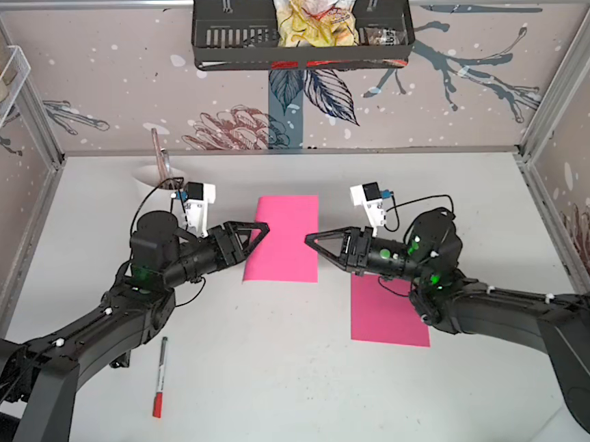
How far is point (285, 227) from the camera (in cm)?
81.5
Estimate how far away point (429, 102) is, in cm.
119.9
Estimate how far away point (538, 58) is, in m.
1.102
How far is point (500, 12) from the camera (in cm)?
102.5
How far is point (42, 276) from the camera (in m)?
1.025
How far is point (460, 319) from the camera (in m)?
0.664
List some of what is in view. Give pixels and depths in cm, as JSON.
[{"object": "pink pen in cup", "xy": [161, 156], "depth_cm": 105.5}, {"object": "black wire basket", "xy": [225, 29], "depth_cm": 96.4}]
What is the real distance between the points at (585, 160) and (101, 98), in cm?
108.8
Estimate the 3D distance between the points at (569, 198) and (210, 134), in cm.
85.9
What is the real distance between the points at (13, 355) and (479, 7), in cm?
102.3
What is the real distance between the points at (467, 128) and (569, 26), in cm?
30.2
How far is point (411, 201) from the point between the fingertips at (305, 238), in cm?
17.7
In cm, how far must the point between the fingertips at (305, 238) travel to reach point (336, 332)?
23.5
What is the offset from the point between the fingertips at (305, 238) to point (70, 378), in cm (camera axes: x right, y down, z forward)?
-24.3, 9.5, -34.9
